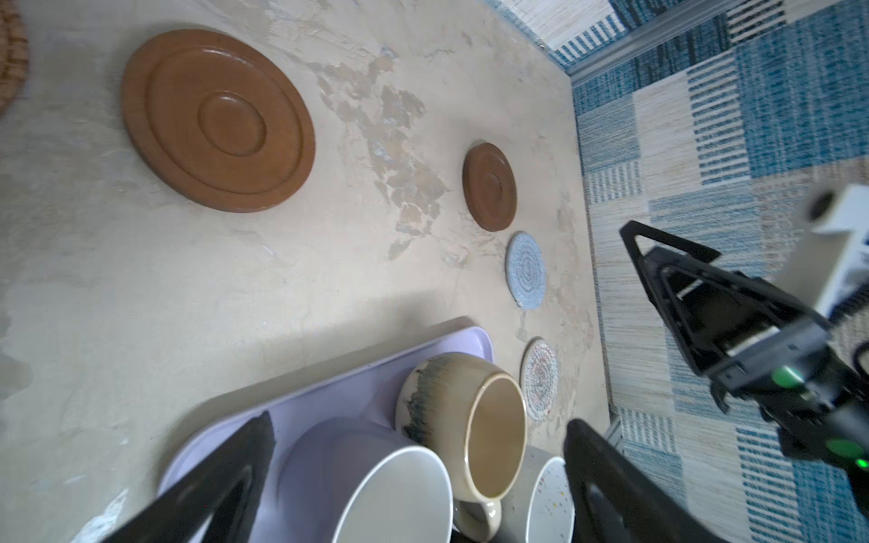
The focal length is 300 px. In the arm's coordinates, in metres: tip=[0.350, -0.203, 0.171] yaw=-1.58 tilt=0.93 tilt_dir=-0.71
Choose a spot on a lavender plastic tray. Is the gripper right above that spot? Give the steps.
Lavender plastic tray: at (360, 392)
Spot straight below the gripper: (263, 376)
Error right in the image: about 0.076 m
Error up in the image: about -0.019 m
Image right, in the arm's axes = (cos(yaw), sin(yaw)) = (cos(-1.58), sin(-1.58)) = (-0.009, -1.000)
Image up, in the arm's axes = (-sin(yaw), cos(yaw)) = (1.000, -0.009)
Move = error right * image right + error up * image up = 0.076 * (-0.009, -1.000) + (-0.019) * (1.000, -0.009) = (-0.020, -0.076) m
New position = tip + move = (0.350, -0.203) + (-0.020, -0.076) = (0.330, -0.279) m
Distance to move = sqrt((-0.020)^2 + (-0.076)^2) = 0.079 m
Lined up (within 0.02 m)? 0.079 >= 0.02, so no
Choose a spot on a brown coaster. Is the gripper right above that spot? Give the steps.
Brown coaster: at (215, 111)
Spot straight below the gripper: (263, 376)
Error right in the image: about -0.046 m
Error up in the image: about 0.161 m
Image right, in the arm's axes = (cos(yaw), sin(yaw)) = (cos(-1.58), sin(-1.58)) = (-0.009, -1.000)
Image up, in the arm's axes = (-sin(yaw), cos(yaw)) = (1.000, -0.009)
Move = error right * image right + error up * image up = -0.046 * (-0.009, -1.000) + 0.161 * (1.000, -0.009) = (0.161, 0.045) m
New position = tip + move = (0.350, -0.203) + (0.161, 0.045) = (0.511, -0.158) m
Distance to move = sqrt(0.161^2 + 0.045^2) = 0.167 m
Lined up (within 0.02 m)? 0.167 >= 0.02, so no
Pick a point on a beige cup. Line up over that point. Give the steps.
Beige cup: at (460, 408)
Spot straight below the gripper: (263, 376)
Error right in the image: about 0.107 m
Error up in the image: about -0.021 m
Image right, in the arm's axes = (cos(yaw), sin(yaw)) = (cos(-1.58), sin(-1.58)) = (-0.009, -1.000)
Image up, in the arm's axes = (-sin(yaw), cos(yaw)) = (1.000, -0.009)
Move = error right * image right + error up * image up = 0.107 * (-0.009, -1.000) + (-0.021) * (1.000, -0.009) = (-0.022, -0.107) m
New position = tip + move = (0.350, -0.203) + (-0.022, -0.107) = (0.328, -0.310) m
Distance to move = sqrt((-0.022)^2 + (-0.107)^2) = 0.109 m
Lined up before the move (within 0.02 m)? 0.109 >= 0.02, so no
